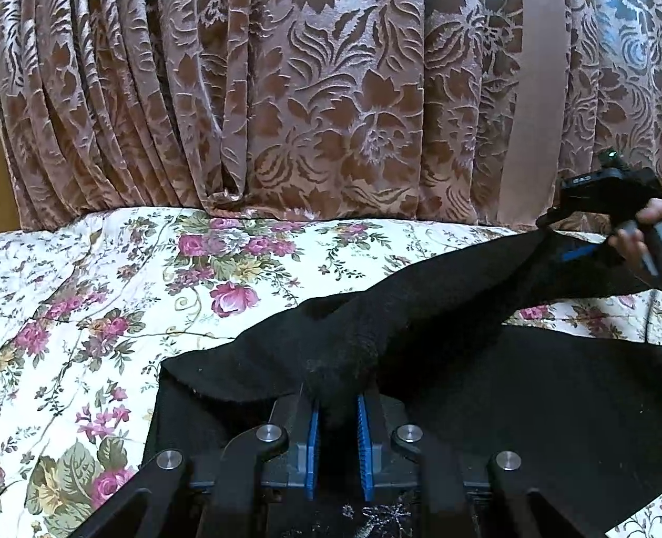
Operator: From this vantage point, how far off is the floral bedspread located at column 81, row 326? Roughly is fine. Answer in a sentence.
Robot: The floral bedspread located at column 81, row 326 lies at roughly 11 in from the camera.
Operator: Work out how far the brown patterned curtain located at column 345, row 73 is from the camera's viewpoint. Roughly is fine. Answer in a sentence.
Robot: Measured from the camera, the brown patterned curtain located at column 345, row 73 is 16 in away.
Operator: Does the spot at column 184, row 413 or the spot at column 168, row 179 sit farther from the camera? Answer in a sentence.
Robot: Of the two, the spot at column 184, row 413 and the spot at column 168, row 179, the farther is the spot at column 168, row 179.
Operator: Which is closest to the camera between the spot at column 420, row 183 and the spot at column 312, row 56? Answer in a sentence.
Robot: In the comparison between the spot at column 420, row 183 and the spot at column 312, row 56, the closer to the camera is the spot at column 312, row 56.
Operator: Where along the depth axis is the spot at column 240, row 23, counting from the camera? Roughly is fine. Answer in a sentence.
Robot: The camera sees the spot at column 240, row 23 at a depth of 14 in.
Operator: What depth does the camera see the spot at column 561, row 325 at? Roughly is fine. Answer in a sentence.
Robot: The camera sees the spot at column 561, row 325 at a depth of 12 in.
